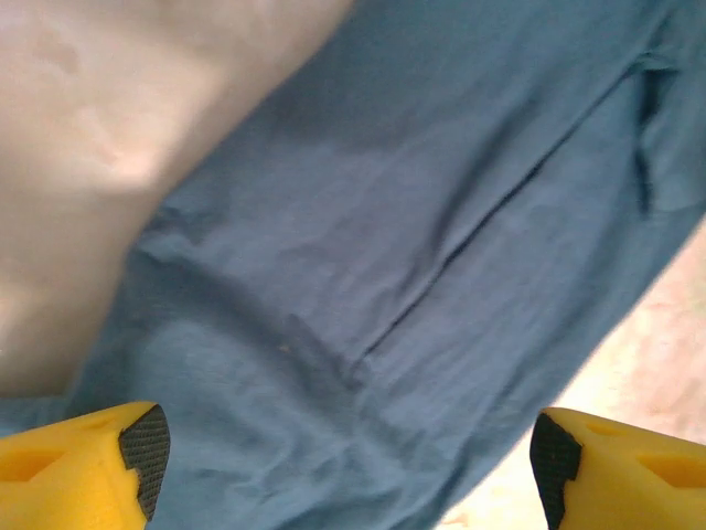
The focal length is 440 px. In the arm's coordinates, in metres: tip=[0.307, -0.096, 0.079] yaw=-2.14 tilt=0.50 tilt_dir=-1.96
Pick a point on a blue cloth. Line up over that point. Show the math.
Blue cloth: at (356, 304)
Spot straight below the gripper: (258, 308)
Gap right in the picture: about 0.038 m
Gap up in the picture: about -0.006 m
Picture right, in the arm's axes = (cos(yaw), sin(yaw)) = (cos(-2.14), sin(-2.14)) = (-0.539, -0.842)
Picture up, in the arm's axes = (-sin(yaw), cos(yaw)) = (0.842, -0.539)
Move = gap right * picture right + gap up * picture up = 0.038 * (-0.539, -0.842) + (-0.006) * (0.842, -0.539) = (-0.026, -0.029) m
Target = tip + move = (0.307, -0.096) + (-0.026, -0.029) = (0.281, -0.125) m
Distance to move = sqrt((-0.026)^2 + (-0.029)^2) = 0.039 m
Lined up before moving (within 0.02 m)? 0.039 >= 0.02, so no
